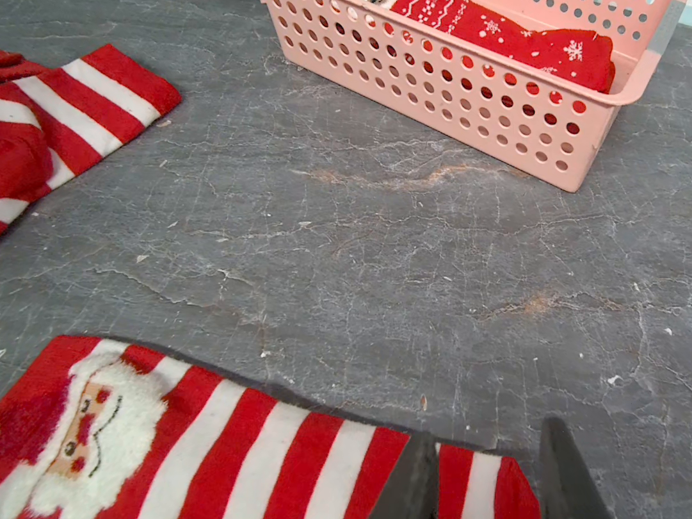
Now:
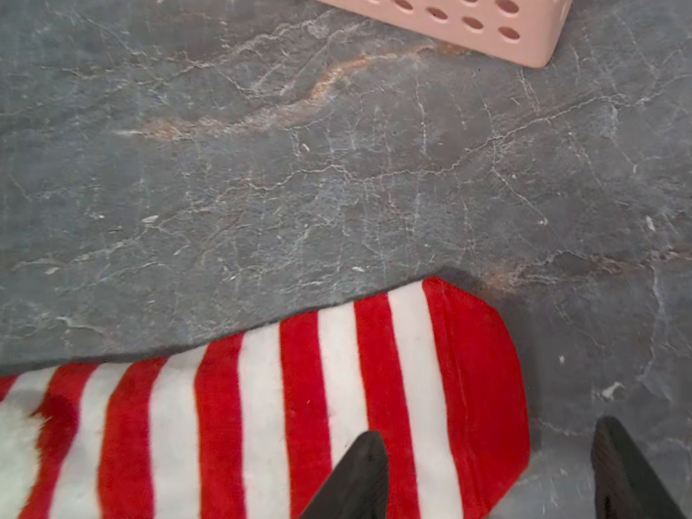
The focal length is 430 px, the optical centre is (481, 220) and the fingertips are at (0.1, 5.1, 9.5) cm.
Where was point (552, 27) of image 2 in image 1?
[586, 166]
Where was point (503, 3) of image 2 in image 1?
[565, 146]
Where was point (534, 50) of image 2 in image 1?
[572, 180]
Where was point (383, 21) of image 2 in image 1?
[480, 149]
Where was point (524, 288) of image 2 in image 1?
[557, 309]
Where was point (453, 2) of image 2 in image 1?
[534, 141]
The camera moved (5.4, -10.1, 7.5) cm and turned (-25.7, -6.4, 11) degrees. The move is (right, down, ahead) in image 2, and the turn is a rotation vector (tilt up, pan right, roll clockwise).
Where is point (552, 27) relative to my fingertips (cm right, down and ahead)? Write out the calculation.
In image 1: (586, 166)
Lens distortion: small
With the camera's turn undone = (586, 166) rotated by (25.7, 6.4, -11) degrees = (629, -95)
Shift in y = -95 - 27 = -122 px
Pixels from centre = -95 - 220 = -315 px
Depth = (focal length * move down - pixels from centre * move ahead) / shift = (430 * (-10.1) - (-315) * 7.5) / (-122) = (-4343 - (-2362.5)) / (-122) = -1980.5 / (-122) = 16.2 cm
Right of the camera ~ 2.7 cm
Down from the camera ~ -6.8 cm
Offset = (right, down, depth) - fingertips = (2.7, -6.8, 16.2) - (0.1, 5.1, 9.5) = (2.6, -11.9, 6.7) cm
Between the fingers? no
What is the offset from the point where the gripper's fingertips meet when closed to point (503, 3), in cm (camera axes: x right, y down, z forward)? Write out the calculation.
In image 1: (565, 146)
Lens distortion: small
With the camera's turn undone = (565, 146) rotated by (25.7, 6.4, -11) degrees = (600, -118)
Shift in y = -118 - 3 = -121 px
Pixels from centre = -118 - 220 = -338 px
Depth = (focal length * move down - pixels from centre * move ahead) / shift = (430 * (-10.1) - (-338) * 7.5) / (-121) = (-4343 - (-2535)) / (-121) = -1808 / (-121) = 14.9 cm
Right of the camera ~ 0.8 cm
Down from the camera ~ -7.0 cm
Offset = (right, down, depth) - fingertips = (0.8, -7.0, 14.9) - (0.1, 5.1, 9.5) = (0.7, -12.1, 5.4) cm
Between the fingers? no
